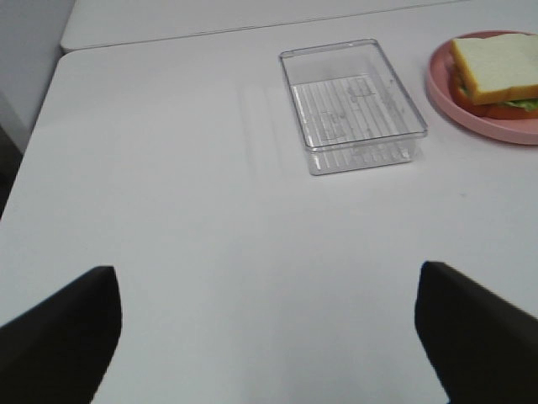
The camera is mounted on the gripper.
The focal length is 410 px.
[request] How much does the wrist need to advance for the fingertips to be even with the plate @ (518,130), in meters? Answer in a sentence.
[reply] The along-axis distance from the fingertips to the plate @ (518,130) works out to 0.35 m.
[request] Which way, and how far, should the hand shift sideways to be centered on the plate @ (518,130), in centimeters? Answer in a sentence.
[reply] Laterally, the plate @ (518,130) lies away from the gripper tips by 28 cm right.
